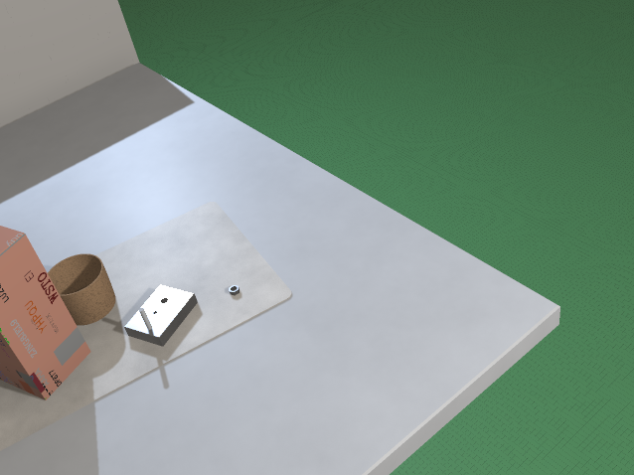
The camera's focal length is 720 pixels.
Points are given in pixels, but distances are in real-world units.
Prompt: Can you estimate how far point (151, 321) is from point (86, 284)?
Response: 11.4 cm

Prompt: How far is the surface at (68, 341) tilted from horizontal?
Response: 90 degrees

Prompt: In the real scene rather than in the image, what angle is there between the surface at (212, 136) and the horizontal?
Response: 0 degrees

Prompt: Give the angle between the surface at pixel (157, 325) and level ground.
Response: 1 degree

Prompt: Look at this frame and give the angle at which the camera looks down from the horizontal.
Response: 40 degrees

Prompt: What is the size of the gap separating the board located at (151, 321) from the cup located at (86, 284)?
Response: 4.0 cm

